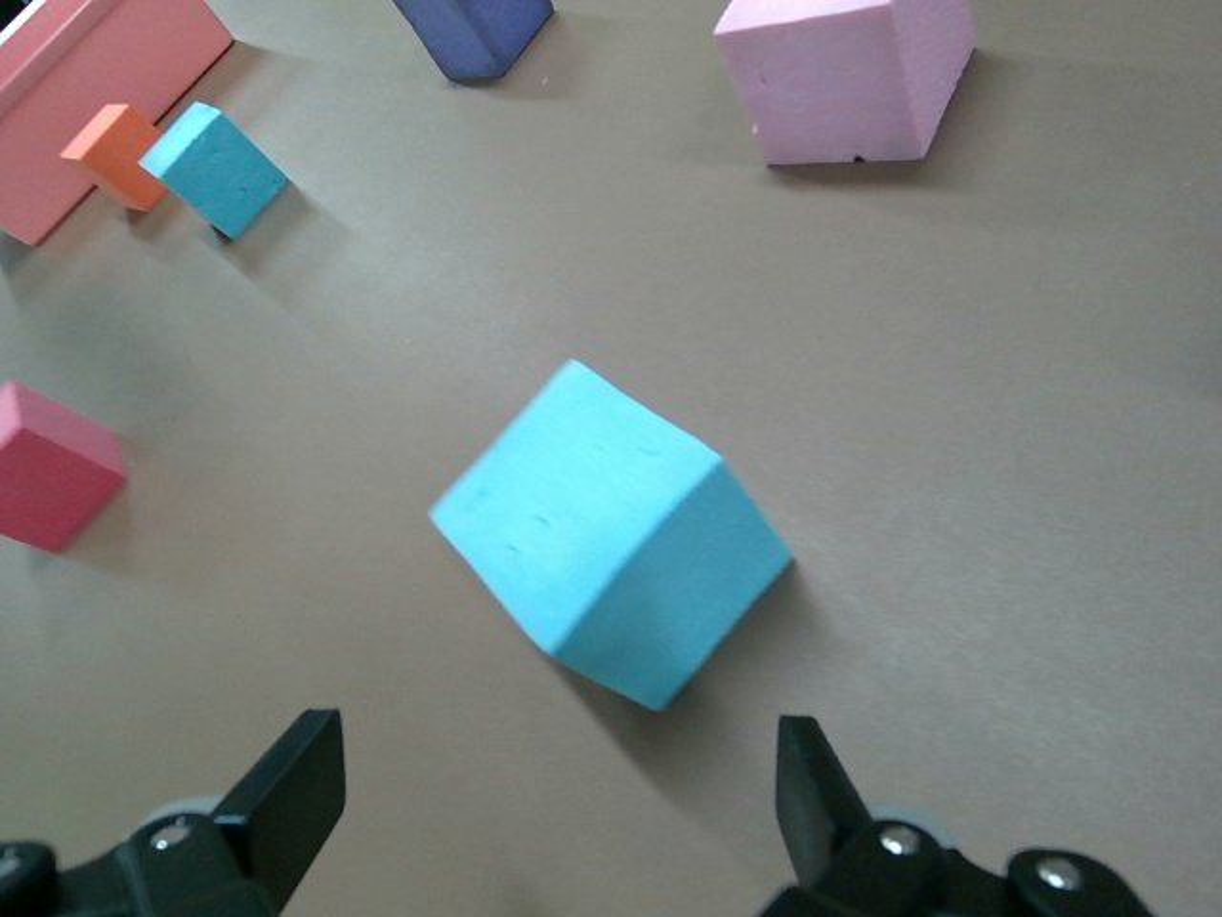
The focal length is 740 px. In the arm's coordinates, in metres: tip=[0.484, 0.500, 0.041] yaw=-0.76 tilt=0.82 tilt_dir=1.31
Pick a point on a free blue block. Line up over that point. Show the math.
Free blue block: at (600, 520)
Going straight down, the gripper lands at: (667, 771)
Error right in the picture: about 0.013 m (measured in the arm's xy plane; from this camera angle, the point appears left of the landing spot)
Error up in the picture: about 0.046 m
Picture right, in the arm's axes = (cos(yaw), sin(yaw)) = (cos(-0.76), sin(-0.76)) = (0.725, -0.689)
Picture up, in the arm's axes = (-sin(yaw), cos(yaw)) = (0.689, 0.725)
Move = error right * picture right + error up * picture up = 0.013 * (0.725, -0.689) + 0.046 * (0.689, 0.725) = (0.041, 0.024) m
New position = tip + move = (0.484, 0.500) + (0.041, 0.024) = (0.525, 0.524) m
Length of the move = sqrt(0.041^2 + 0.024^2) = 0.048 m
Already lined up (within 0.02 m)? 0.048 >= 0.02, so no
